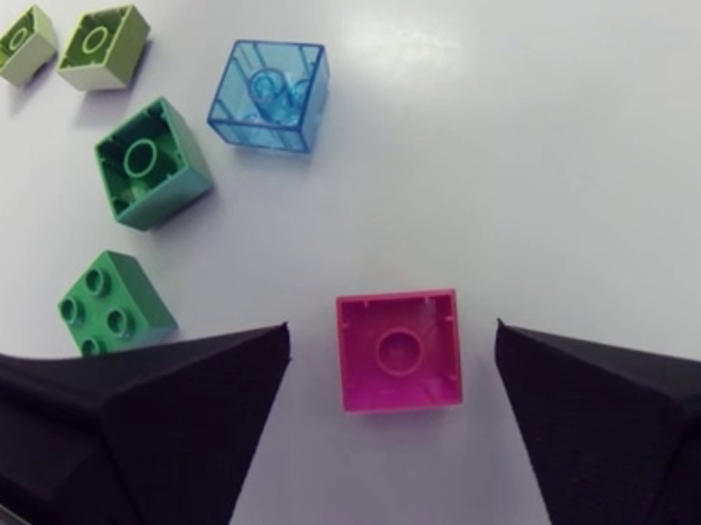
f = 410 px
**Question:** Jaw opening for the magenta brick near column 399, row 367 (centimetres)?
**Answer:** ~3.2 centimetres.

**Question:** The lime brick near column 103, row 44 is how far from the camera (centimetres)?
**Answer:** ~12.3 centimetres.

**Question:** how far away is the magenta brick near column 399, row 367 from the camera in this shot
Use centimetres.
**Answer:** ~10.5 centimetres.

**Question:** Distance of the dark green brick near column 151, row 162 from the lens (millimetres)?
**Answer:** ~113 millimetres.

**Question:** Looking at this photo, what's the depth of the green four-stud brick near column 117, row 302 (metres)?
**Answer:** ~0.107 metres.

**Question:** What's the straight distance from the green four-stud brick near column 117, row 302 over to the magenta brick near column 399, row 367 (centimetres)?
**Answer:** ~9.0 centimetres.

